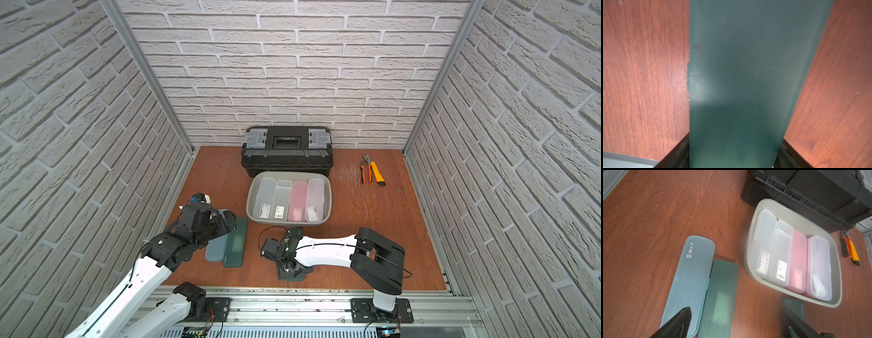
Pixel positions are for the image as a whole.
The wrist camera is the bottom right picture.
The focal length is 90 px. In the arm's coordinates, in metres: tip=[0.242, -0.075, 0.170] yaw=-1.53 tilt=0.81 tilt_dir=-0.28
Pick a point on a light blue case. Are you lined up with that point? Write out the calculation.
Light blue case: pixel (693, 271)
Going straight down, the gripper lands at: (716, 296)
Offset right in the image ≈ -0.058 m
Offset up in the image ≈ 0.052 m
Image right, in the arm's axes = (cos(yaw), sin(yaw)) = (cos(-1.53), sin(-1.53)) = (0.041, -0.999)
Image up, in the arm's axes = (-sin(yaw), cos(yaw)) = (0.999, 0.041)
Move = offset right × image right + offset up × image up = -0.058 × (0.041, -0.999) + 0.052 × (0.999, 0.041) = (0.050, 0.060) m
Goal = tip + move = (0.242, -0.075) + (0.050, 0.060) = (0.292, -0.015) m
Distance to move = √(0.050² + 0.060²) = 0.078 m
Lined up (within 0.02 m)? 0.078 ≥ 0.02, so no
